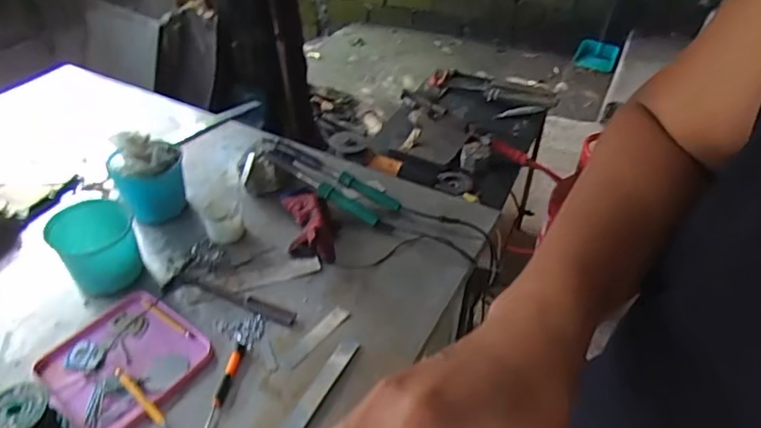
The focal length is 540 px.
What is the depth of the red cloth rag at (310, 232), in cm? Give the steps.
Edge pixels: (312, 192), (322, 261)
Actual span ≈ 12.3 cm
Apparent span = sqrt((322 - 312)^2 + (261 - 192)^2) = 70 px
Depth = focal length * actual span / apparent span = 540 * 12.3 / 70 = 94.9 cm
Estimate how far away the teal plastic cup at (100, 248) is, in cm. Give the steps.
Edge pixels: (70, 206), (128, 287)
Actual span ≈ 15.8 cm
Apparent span = sqrt((128 - 70)^2 + (287 - 206)^2) = 100 px
Depth = focal length * actual span / apparent span = 540 * 15.8 / 100 = 85.3 cm
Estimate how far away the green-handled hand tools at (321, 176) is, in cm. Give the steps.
Edge pixels: (264, 138), (398, 211)
Actual span ≈ 28.9 cm
Apparent span = sqrt((398 - 264)^2 + (211 - 138)^2) = 153 px
Depth = focal length * actual span / apparent span = 540 * 28.9 / 153 = 102.0 cm
